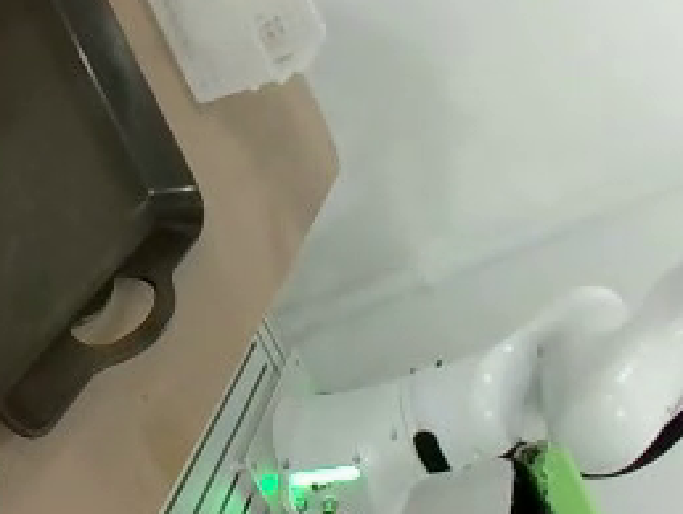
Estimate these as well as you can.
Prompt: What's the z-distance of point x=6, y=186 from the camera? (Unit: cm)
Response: 48.8 centimeters.

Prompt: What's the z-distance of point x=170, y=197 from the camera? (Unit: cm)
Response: 63.3 centimeters.

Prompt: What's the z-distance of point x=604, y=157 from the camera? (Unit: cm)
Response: 170.0 centimeters.

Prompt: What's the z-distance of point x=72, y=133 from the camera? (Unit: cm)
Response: 56.8 centimeters.

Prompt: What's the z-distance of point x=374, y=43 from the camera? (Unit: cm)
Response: 165.3 centimeters.

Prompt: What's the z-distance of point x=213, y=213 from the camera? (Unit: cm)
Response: 73.0 centimeters.

